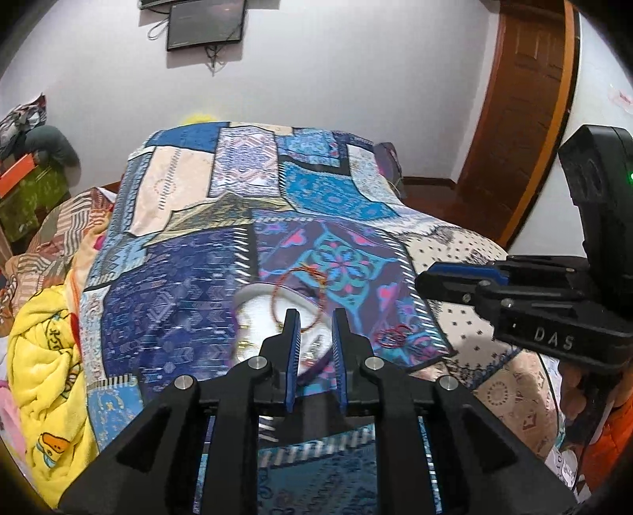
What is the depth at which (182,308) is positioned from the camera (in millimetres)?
211

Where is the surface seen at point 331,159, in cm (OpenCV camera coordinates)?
(4.1, -28.4, 68.3)

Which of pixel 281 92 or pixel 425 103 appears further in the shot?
pixel 425 103

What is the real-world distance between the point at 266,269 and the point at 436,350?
21.3 cm

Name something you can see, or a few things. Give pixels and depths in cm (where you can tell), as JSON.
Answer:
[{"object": "patchwork bedspread", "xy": [324, 189], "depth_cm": 61.1}, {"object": "red beaded bracelet", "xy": [300, 293]}, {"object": "white dish", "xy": [257, 312], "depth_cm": 20.5}]

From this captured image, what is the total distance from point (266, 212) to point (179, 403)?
1.030ft

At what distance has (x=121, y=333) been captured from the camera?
18.7 cm

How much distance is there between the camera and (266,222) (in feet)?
1.036

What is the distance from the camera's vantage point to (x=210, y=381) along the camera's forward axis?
69mm

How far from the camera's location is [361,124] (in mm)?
1435

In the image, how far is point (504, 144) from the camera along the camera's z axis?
1345mm

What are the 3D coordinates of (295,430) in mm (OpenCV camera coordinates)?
(-17, 136, 153)

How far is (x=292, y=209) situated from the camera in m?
0.385

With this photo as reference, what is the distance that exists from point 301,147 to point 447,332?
617mm

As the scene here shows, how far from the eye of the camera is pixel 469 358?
8.85 inches

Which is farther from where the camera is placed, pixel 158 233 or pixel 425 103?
pixel 425 103

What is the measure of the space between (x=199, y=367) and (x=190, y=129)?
2.204 feet

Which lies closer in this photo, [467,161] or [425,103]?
[425,103]
